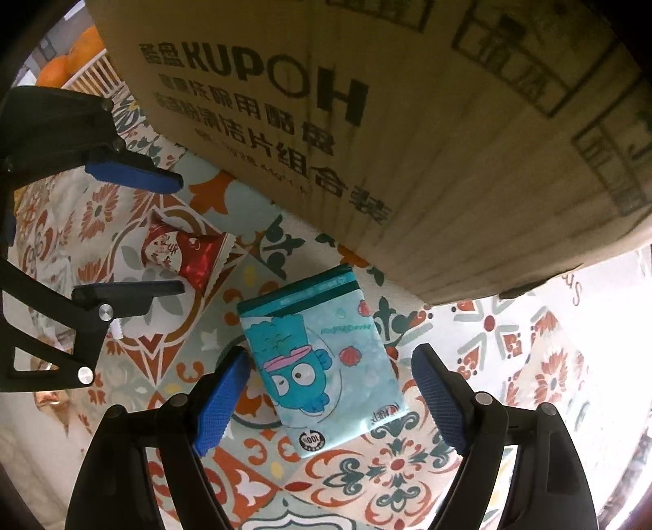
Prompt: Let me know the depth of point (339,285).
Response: The depth is 4.0 in.

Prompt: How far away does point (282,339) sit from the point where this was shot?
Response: Roughly 3.8 in.

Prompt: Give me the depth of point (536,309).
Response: Estimated at 5.2 in.

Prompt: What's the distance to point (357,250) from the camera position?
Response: The camera is 4.6 in from point (357,250).

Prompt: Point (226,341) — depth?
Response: Point (226,341) sits about 4.8 in away.

